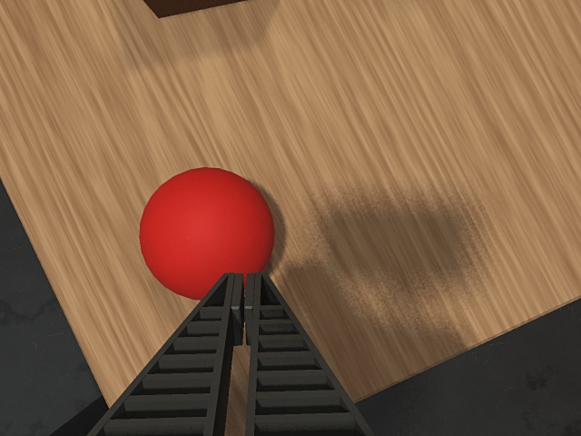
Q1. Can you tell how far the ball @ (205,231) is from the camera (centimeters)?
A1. 17.6cm

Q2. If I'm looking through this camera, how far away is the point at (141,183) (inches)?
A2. 9.3in

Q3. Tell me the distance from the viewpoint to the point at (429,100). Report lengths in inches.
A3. 8.9in

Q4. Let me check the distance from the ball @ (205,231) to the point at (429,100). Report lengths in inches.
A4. 4.9in

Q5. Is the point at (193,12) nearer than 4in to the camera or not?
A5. No

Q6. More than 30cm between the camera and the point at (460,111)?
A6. No

